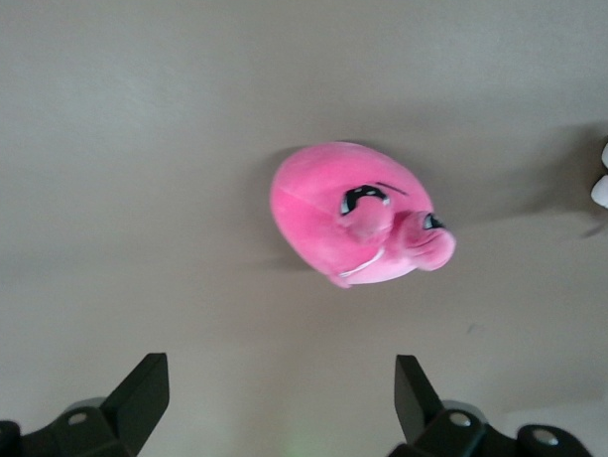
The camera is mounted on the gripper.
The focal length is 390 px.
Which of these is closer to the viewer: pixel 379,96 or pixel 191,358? pixel 379,96
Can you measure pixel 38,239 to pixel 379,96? about 473 mm
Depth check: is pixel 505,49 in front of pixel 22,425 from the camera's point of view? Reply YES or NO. YES
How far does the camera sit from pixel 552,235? about 544 mm
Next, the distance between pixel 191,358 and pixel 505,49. about 589 mm
